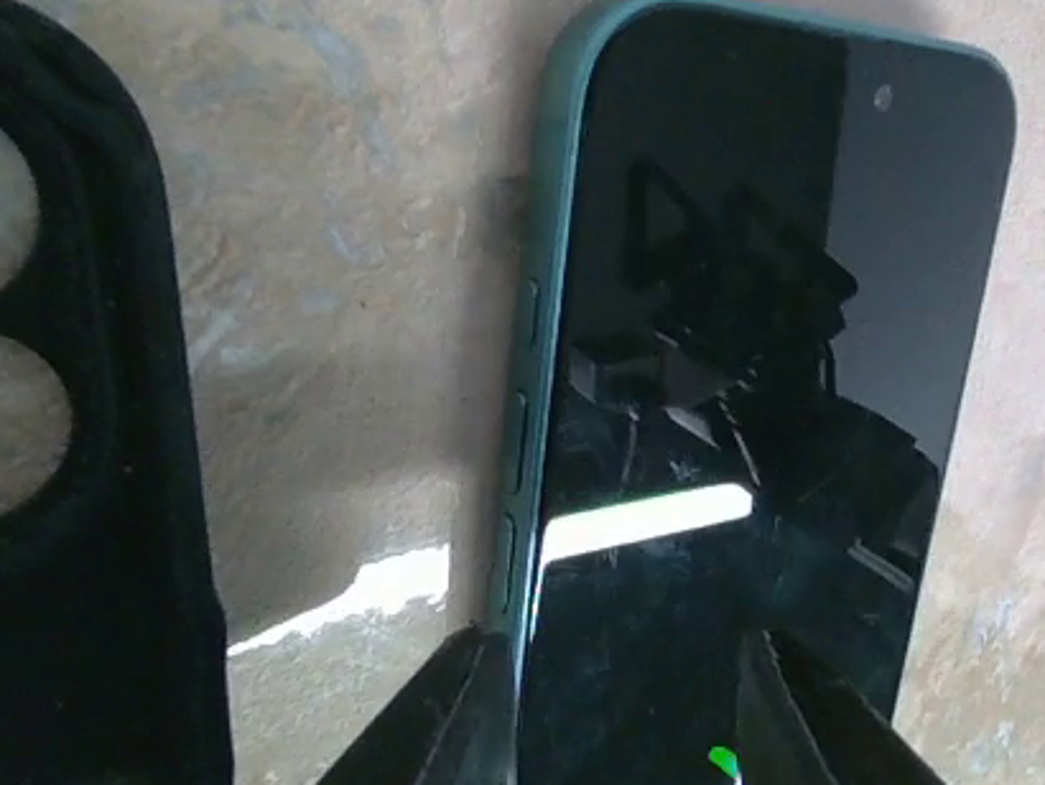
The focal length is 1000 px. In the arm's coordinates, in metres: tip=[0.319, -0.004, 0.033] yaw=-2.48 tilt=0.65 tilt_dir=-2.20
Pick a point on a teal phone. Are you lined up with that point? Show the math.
Teal phone: pixel (771, 187)
Going straight down, the gripper lands at: (529, 605)
Offset right in the image ≈ 0.033 m
Offset up in the image ≈ 0.043 m
Image right, in the arm's axes = (cos(yaw), sin(yaw)) = (cos(-2.48), sin(-2.48)) = (-0.789, -0.614)
Image up, in the arm's axes = (-sin(yaw), cos(yaw)) = (0.614, -0.789)
Move = offset right · image right + offset up · image up = 0.033 · (-0.789, -0.614) + 0.043 · (0.614, -0.789) = (0.000, -0.054) m
New position = tip + move = (0.319, -0.004) + (0.000, -0.054) = (0.319, -0.058) m
Distance to move = √(0.000² + (-0.054)²) = 0.054 m
Lined up (within 0.02 m)? 0.054 ≥ 0.02, so no
